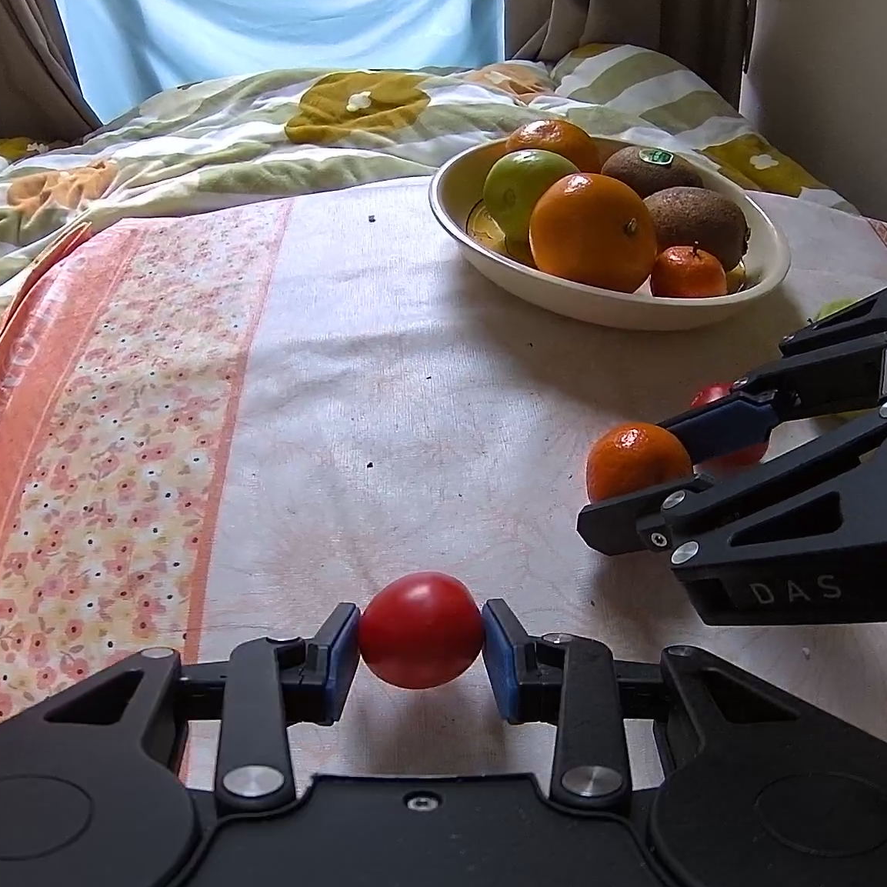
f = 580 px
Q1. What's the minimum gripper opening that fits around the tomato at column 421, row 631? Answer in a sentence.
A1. The true width of the tomato at column 421, row 631 is 31 millimetres.

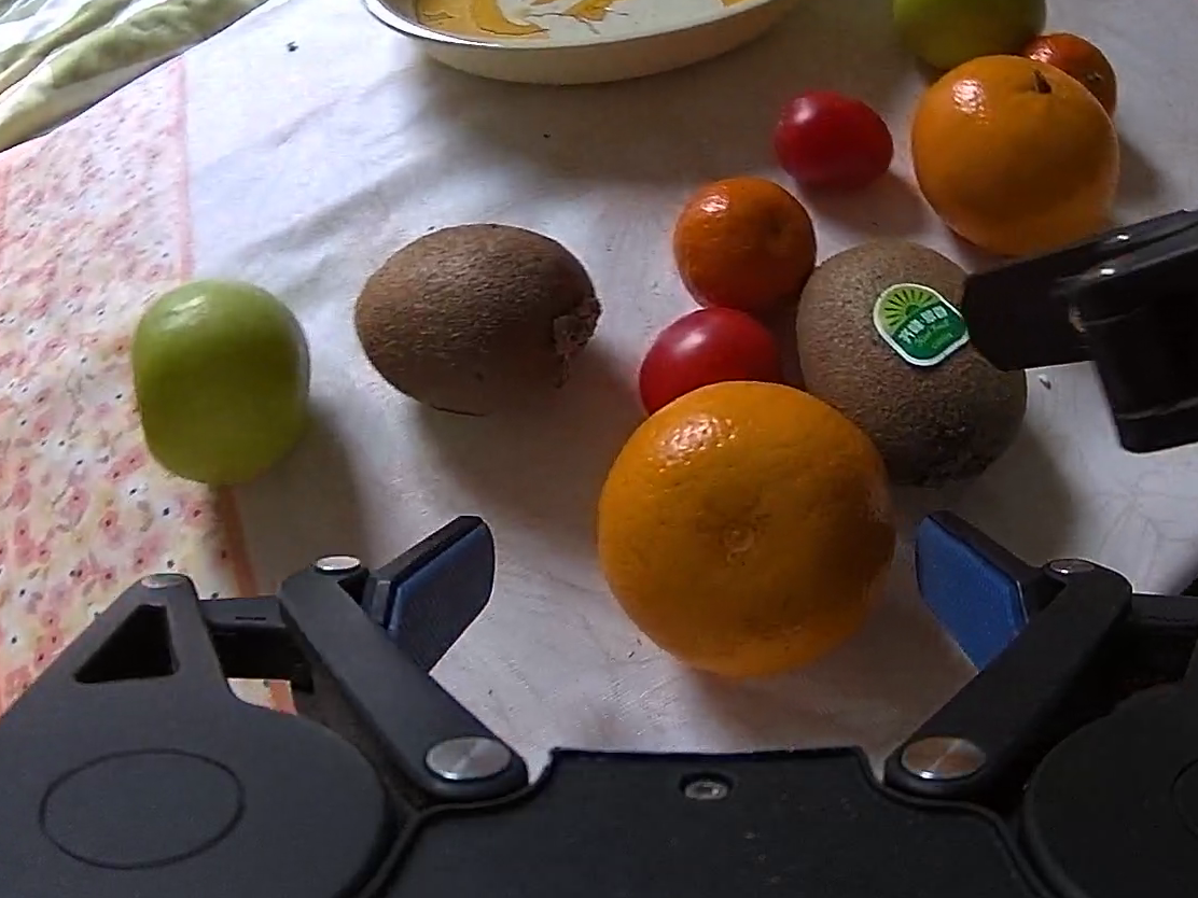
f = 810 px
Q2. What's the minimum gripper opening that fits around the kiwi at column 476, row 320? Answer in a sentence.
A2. The true width of the kiwi at column 476, row 320 is 55 millimetres.

